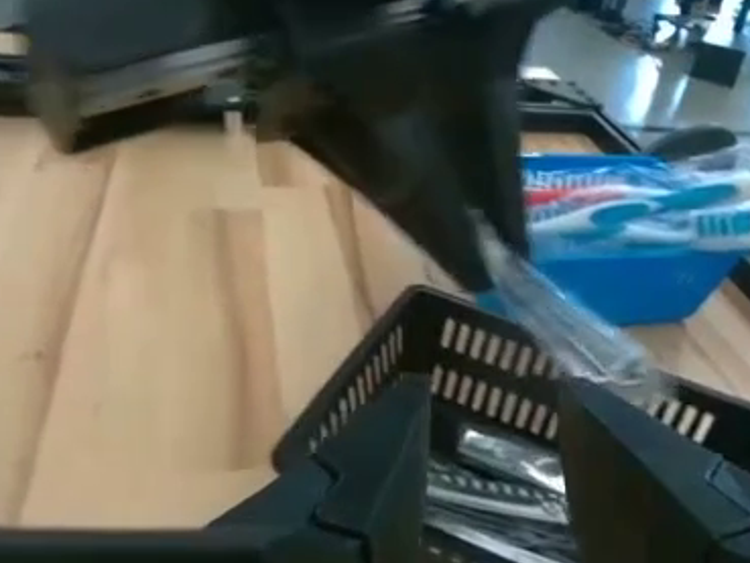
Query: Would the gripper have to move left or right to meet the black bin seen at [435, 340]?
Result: left
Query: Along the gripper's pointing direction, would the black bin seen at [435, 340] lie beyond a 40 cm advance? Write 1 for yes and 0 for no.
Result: 0
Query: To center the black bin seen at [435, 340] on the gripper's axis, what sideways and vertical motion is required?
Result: left 1.5 cm, down 6.6 cm
